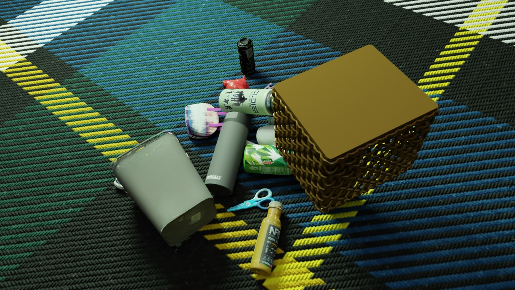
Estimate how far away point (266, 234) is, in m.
0.915
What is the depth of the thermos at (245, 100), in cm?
109.4
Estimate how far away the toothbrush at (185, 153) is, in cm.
115.9
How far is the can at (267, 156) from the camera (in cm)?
105.8
